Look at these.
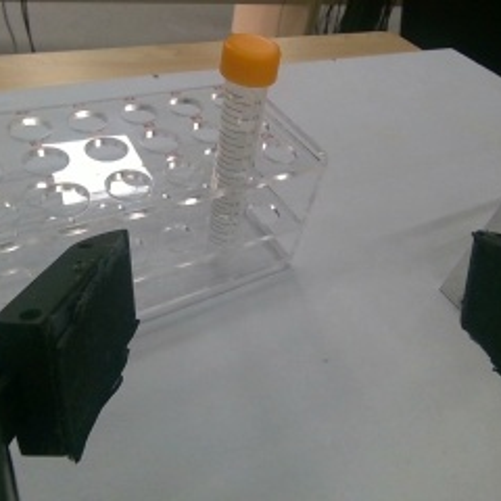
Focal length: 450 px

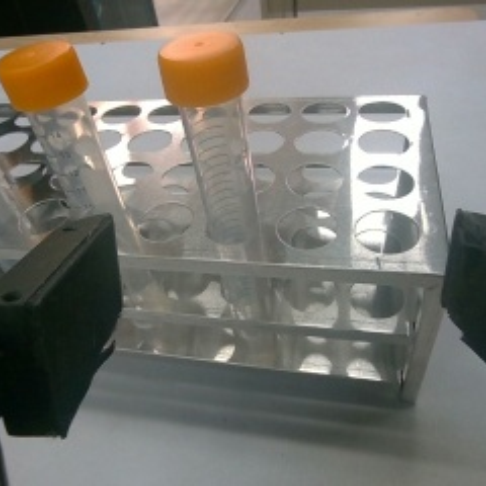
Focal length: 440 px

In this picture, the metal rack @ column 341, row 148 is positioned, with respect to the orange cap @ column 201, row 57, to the right.
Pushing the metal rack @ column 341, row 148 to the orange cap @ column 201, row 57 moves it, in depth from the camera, closer
